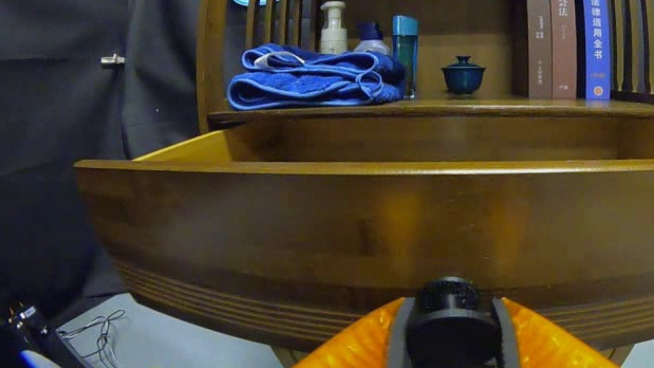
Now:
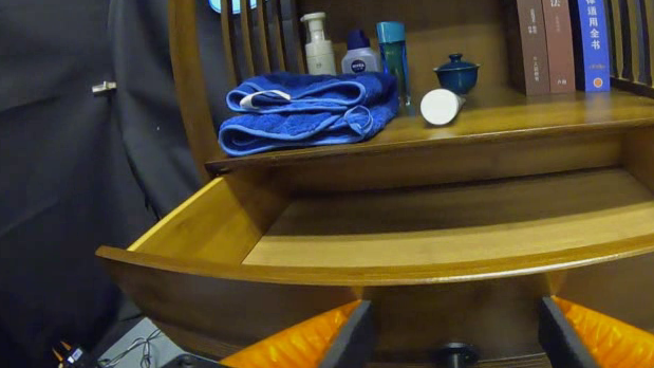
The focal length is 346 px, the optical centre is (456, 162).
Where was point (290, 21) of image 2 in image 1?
[309, 18]
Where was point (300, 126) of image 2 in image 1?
[311, 85]
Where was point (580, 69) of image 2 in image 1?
[582, 76]
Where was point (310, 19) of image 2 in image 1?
[329, 7]
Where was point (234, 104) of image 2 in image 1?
[248, 62]
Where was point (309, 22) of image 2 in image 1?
[328, 10]
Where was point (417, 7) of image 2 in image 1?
[432, 13]
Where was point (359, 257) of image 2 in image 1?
hidden
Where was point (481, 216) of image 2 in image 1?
hidden
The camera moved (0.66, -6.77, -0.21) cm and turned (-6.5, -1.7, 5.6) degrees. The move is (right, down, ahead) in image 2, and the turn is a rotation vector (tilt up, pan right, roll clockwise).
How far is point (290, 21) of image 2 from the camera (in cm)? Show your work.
Same point in image 1: (309, 18)
Lens distortion: too large to triangulate
Estimated depth ≈ 53.8 cm
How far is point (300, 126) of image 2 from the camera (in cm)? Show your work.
Same point in image 1: (311, 85)
Lens distortion: too large to triangulate
Estimated depth ≈ 31.3 cm
